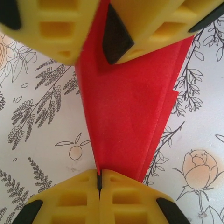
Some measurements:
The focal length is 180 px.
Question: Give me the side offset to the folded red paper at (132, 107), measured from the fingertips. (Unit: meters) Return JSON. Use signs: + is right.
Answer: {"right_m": 0.018}

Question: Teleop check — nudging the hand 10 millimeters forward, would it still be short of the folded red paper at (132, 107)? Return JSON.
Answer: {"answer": true}

